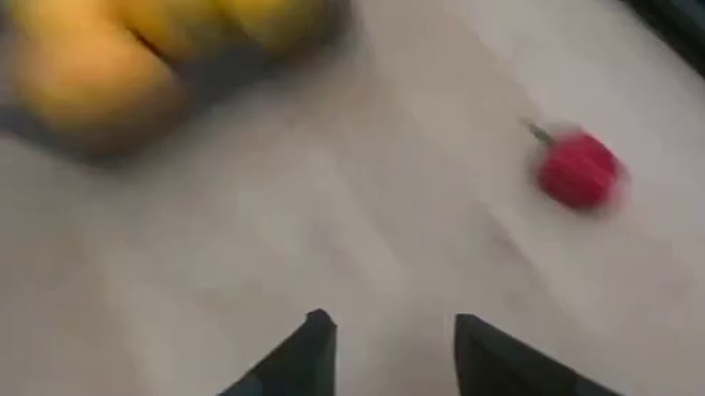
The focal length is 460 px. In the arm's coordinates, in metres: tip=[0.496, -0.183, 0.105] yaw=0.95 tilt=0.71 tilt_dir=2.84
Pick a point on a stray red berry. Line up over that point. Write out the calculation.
Stray red berry: pixel (579, 168)
Spot straight below the gripper: (441, 363)
Error right in the picture ≈ 0.064 m
Error up in the picture ≈ 0.078 m
Picture right, in the arm's axes = (cos(yaw), sin(yaw)) = (cos(0.95), sin(0.95)) = (0.582, 0.813)
Picture up, in the arm's axes = (-sin(yaw), cos(yaw)) = (-0.813, 0.582)
Move = error right · picture right + error up · picture up = 0.064 · (0.582, 0.813) + 0.078 · (-0.813, 0.582) = (-0.026, 0.097) m
Target = tip + move = (0.496, -0.183) + (-0.026, 0.097) = (0.470, -0.086) m
Distance to move = √((-0.026)² + 0.097²) = 0.100 m
Already lined up (within 0.02 m)? 0.100 ≥ 0.02, so no
